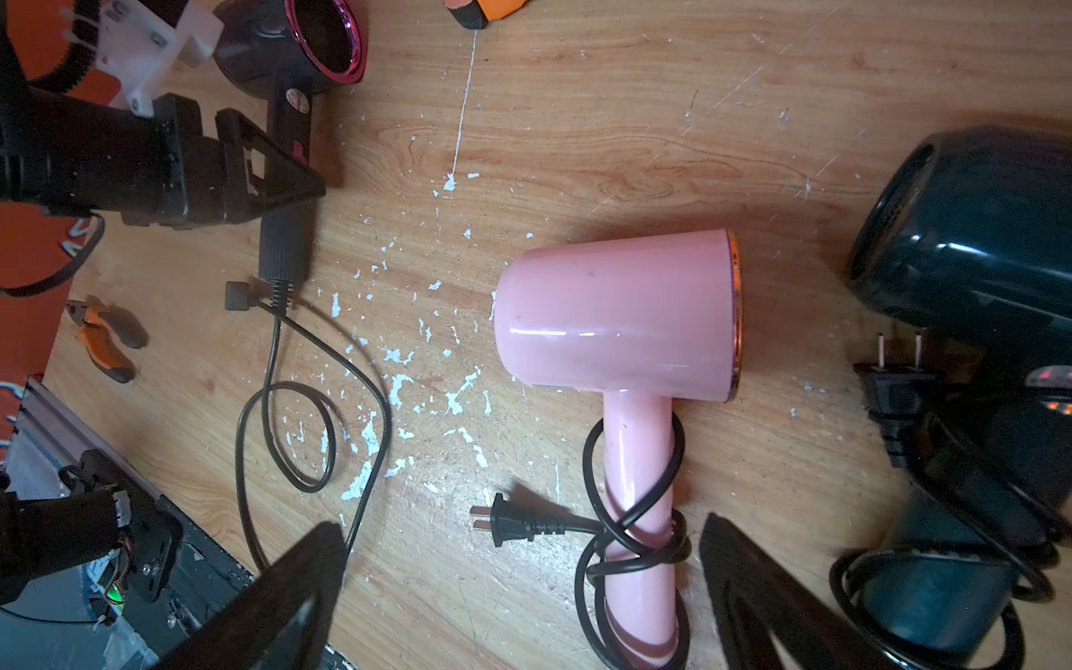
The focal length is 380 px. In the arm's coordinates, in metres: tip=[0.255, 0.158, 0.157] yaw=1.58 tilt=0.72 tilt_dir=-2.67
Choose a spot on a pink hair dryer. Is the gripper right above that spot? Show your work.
Pink hair dryer: pixel (616, 317)
Where the gripper would land: (601, 468)
Error right in the picture ≈ 0.014 m
Error up in the picture ≈ 0.066 m
Picture right, in the arm's axes = (cos(yaw), sin(yaw)) = (cos(1.58), sin(1.58)) = (-0.009, 1.000)
Picture up, in the arm's axes = (-sin(yaw), cos(yaw)) = (-1.000, -0.009)
Move = error right · picture right + error up · picture up = 0.014 · (-0.009, 1.000) + 0.066 · (-1.000, -0.009) = (-0.066, 0.013) m
New position = tip + move = (0.255, 0.158) + (-0.066, 0.013) = (0.189, 0.171) m
Length of the move = √((-0.066)² + 0.013²) = 0.067 m
Lined up (within 0.02 m)? 0.067 ≥ 0.02, so no
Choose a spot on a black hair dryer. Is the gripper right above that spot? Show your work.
Black hair dryer: pixel (292, 47)
Where the gripper would land: (601, 468)
Error right in the picture ≈ -0.229 m
Error up in the picture ≈ 0.285 m
Picture right, in the arm's axes = (cos(yaw), sin(yaw)) = (cos(1.58), sin(1.58)) = (-0.009, 1.000)
Picture up, in the arm's axes = (-sin(yaw), cos(yaw)) = (-1.000, -0.009)
Move = error right · picture right + error up · picture up = -0.229 · (-0.009, 1.000) + 0.285 · (-1.000, -0.009) = (-0.283, -0.232) m
New position = tip + move = (0.255, 0.158) + (-0.283, -0.232) = (-0.028, -0.074) m
Length of the move = √((-0.283)² + (-0.232)²) = 0.366 m
Lined up (within 0.02 m)? 0.366 ≥ 0.02, so no
